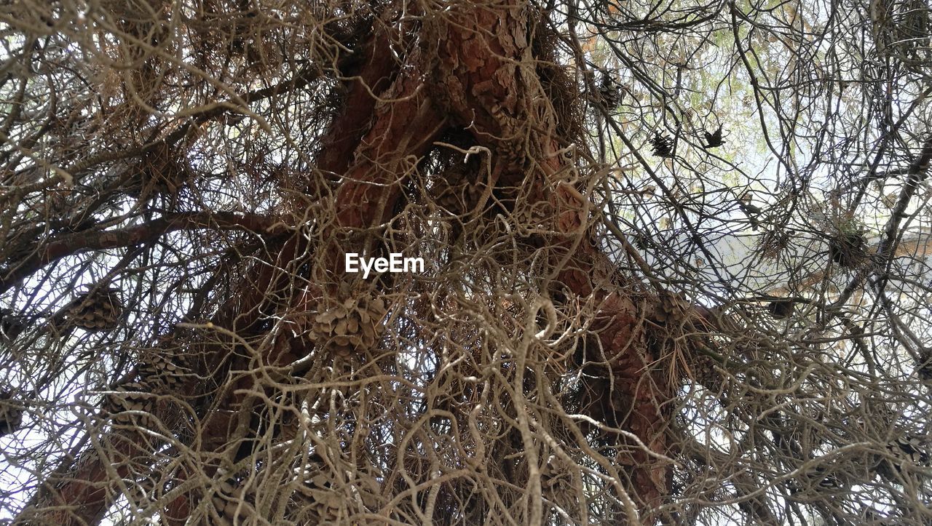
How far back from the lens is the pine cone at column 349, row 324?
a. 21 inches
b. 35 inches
b
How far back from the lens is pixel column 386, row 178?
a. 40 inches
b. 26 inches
a
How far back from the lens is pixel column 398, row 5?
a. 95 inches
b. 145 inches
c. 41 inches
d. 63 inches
c
